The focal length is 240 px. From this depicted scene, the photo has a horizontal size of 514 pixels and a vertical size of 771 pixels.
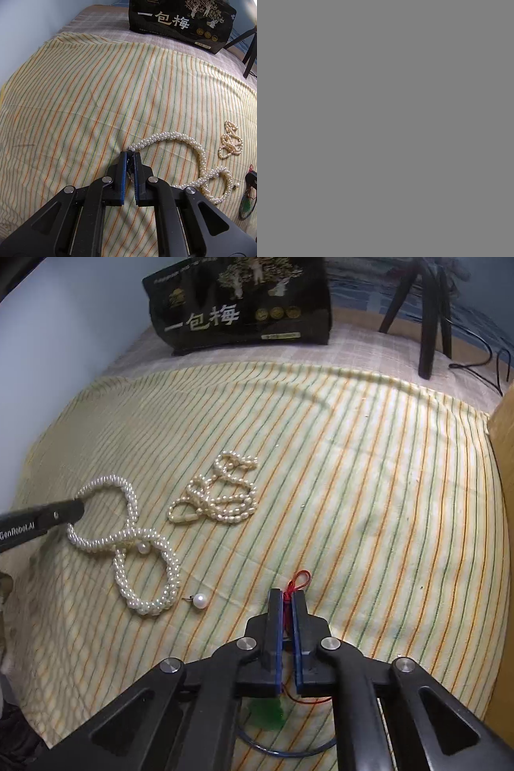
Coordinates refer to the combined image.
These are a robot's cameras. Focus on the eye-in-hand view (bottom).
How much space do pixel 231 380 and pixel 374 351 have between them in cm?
17.4

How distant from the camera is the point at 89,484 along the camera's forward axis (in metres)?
0.198

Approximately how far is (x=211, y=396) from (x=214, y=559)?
15.8 centimetres

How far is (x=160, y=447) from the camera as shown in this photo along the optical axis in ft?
0.637

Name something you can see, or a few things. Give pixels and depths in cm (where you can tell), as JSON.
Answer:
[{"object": "loose single pearl", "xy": [200, 599], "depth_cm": 12.5}, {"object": "tripod", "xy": [430, 316]}, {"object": "thin blue bangle", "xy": [287, 751]}, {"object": "small cream pearl strand", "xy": [217, 498]}, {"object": "thick white pearl necklace", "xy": [129, 509]}, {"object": "green pendant", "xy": [265, 716], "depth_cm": 9.2}]

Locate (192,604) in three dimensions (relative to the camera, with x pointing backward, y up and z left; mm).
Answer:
(-129, -50, 38)

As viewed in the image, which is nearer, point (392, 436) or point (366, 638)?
point (366, 638)

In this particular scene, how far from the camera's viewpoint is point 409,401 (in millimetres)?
161

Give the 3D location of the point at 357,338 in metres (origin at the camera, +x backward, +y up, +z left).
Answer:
(-0.238, 0.235, -0.123)

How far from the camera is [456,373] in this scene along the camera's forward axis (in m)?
0.185

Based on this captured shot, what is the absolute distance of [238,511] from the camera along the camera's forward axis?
0.482ft

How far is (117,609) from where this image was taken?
138mm

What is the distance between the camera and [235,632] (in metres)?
0.116

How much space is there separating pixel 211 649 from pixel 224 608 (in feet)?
0.080

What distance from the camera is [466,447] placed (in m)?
0.134

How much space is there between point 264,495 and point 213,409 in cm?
10.5

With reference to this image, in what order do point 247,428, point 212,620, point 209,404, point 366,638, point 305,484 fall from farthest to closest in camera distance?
point 209,404
point 247,428
point 305,484
point 212,620
point 366,638

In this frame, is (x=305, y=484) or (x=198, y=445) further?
(x=198, y=445)
